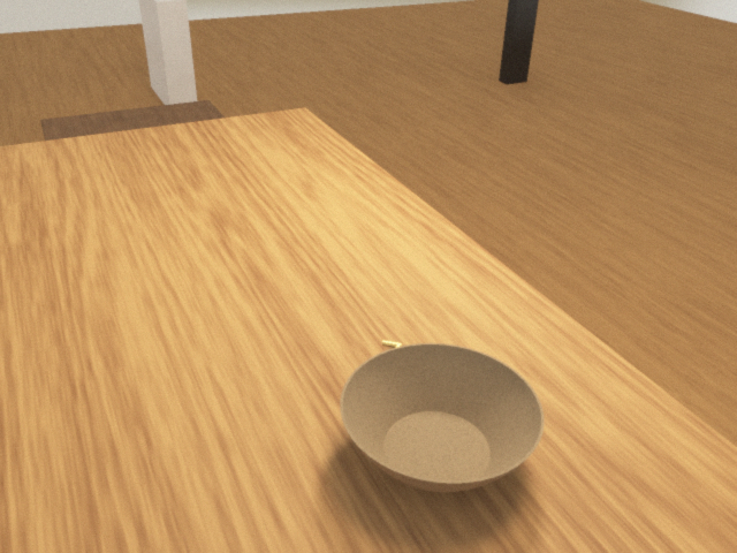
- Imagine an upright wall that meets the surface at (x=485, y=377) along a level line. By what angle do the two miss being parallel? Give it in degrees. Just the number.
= 33
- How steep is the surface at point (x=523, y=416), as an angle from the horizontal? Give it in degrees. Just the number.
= 56
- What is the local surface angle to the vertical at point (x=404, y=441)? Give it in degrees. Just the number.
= 90
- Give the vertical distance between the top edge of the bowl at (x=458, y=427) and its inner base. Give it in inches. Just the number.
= 1.7
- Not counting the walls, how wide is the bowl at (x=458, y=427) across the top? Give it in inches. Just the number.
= 5.5
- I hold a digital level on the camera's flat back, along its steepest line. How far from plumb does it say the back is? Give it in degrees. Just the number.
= 32
